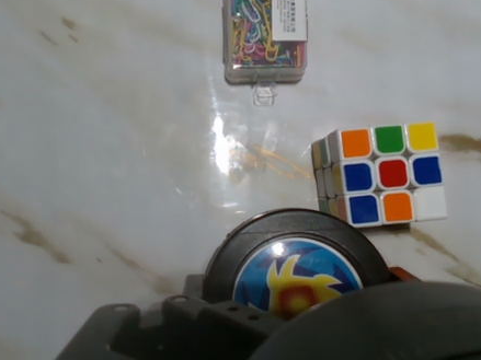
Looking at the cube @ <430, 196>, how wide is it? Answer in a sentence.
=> It measures about 0.017 metres.
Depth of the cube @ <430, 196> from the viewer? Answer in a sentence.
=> I'd estimate 0.269 metres.
